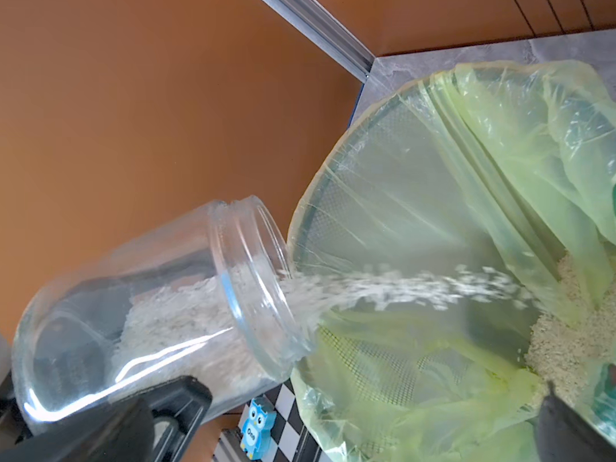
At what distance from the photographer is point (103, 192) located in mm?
578

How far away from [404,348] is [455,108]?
0.198m

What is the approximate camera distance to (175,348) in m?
0.163

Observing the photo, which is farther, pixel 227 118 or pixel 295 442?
pixel 227 118

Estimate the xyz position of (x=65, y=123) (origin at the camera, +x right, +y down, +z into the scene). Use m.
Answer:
(-0.317, -0.135, 0.533)

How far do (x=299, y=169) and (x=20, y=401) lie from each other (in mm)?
624

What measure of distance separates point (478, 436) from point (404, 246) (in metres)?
0.158

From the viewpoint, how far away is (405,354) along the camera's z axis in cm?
34.2

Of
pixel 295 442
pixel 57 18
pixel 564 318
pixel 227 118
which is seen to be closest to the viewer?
pixel 564 318

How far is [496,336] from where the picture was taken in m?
0.399

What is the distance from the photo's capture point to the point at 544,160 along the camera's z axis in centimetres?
23.1

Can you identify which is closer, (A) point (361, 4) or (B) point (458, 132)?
(B) point (458, 132)

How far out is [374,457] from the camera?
0.221 metres

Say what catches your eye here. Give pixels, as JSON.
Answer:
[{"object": "jar", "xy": [156, 321]}]

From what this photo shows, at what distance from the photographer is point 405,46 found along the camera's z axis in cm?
68.3

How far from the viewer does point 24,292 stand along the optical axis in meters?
0.555

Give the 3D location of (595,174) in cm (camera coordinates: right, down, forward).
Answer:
(13.8, -2.5, 17.1)

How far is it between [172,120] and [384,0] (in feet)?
1.239
